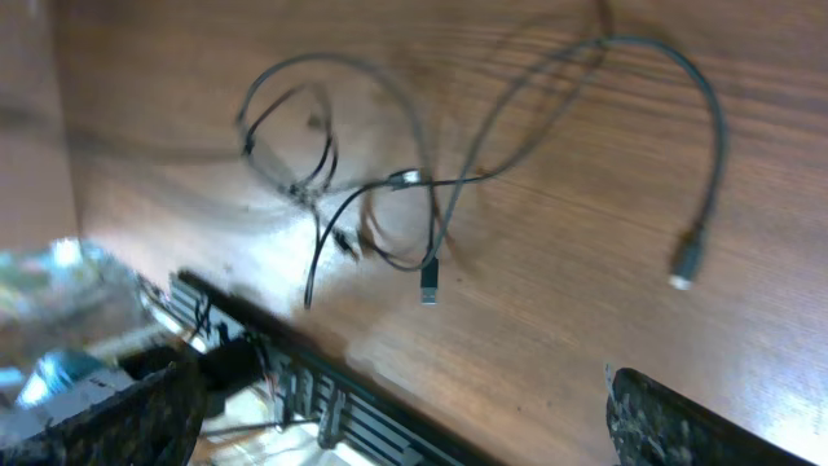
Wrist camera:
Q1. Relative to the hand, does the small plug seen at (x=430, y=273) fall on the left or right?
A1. Right

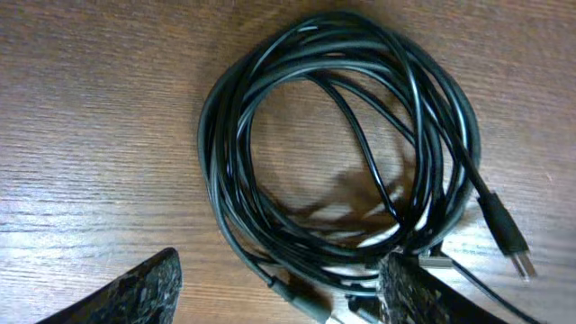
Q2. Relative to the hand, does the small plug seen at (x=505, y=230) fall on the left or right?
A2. Right

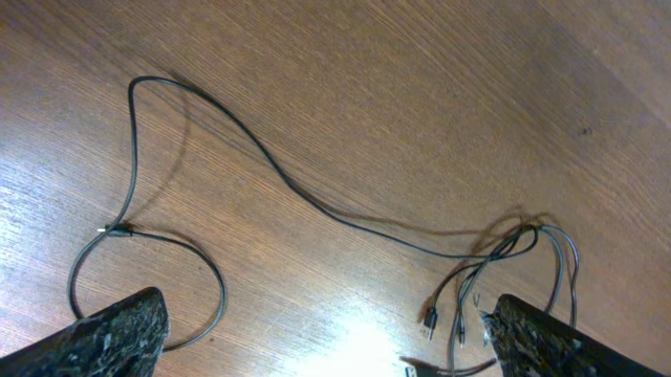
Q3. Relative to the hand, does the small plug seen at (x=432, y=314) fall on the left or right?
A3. Right

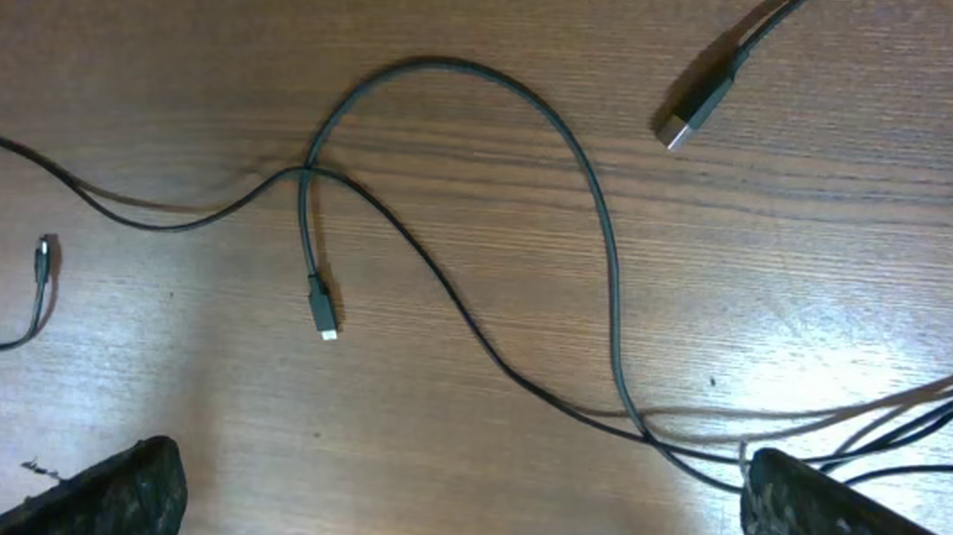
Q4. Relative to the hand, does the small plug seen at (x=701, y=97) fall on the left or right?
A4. Right

